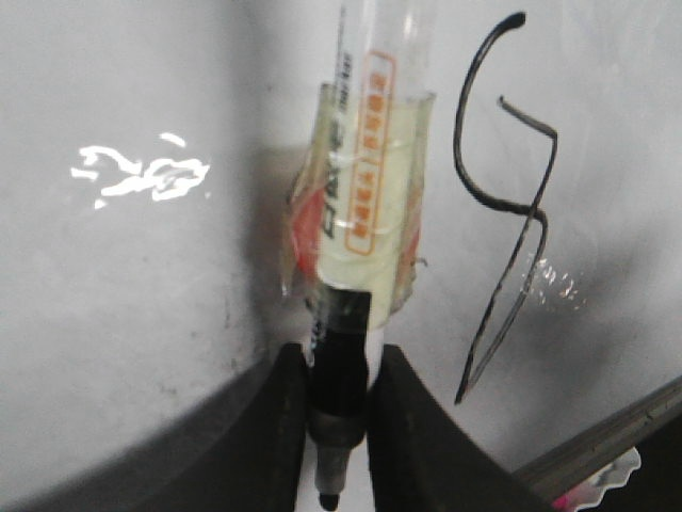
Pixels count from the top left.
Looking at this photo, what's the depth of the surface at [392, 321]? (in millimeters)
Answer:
Roughly 149 mm.
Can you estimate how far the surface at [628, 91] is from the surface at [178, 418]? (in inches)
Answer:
It comes to 7.5 in.
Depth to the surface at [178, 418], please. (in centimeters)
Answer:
Approximately 11.7 cm.
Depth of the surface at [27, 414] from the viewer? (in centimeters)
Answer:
The depth is 9.9 cm.
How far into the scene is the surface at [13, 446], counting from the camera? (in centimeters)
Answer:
9.9 cm.
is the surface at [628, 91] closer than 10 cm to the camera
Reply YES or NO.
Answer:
NO
